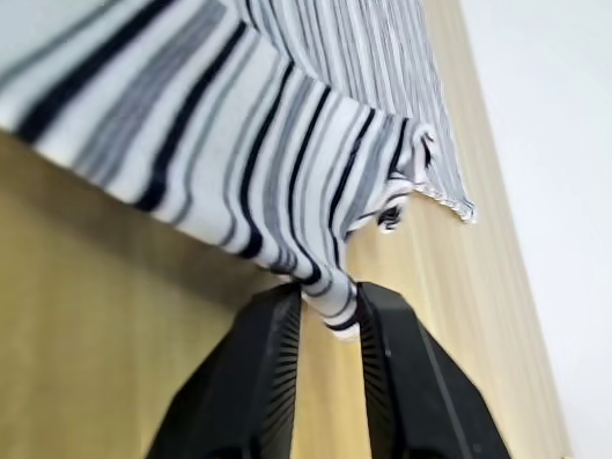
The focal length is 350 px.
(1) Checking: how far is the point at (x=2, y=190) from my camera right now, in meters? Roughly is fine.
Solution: I'd say 0.08 meters.
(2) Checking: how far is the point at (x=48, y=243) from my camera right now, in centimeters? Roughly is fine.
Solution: Maybe 8 centimeters.
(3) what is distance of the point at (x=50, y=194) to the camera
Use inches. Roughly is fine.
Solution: I'd estimate 3 inches.
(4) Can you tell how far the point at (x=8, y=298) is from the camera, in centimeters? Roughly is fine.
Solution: Roughly 7 centimeters.
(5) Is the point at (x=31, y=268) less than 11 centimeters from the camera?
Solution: Yes.
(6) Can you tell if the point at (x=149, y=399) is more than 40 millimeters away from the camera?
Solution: Yes.
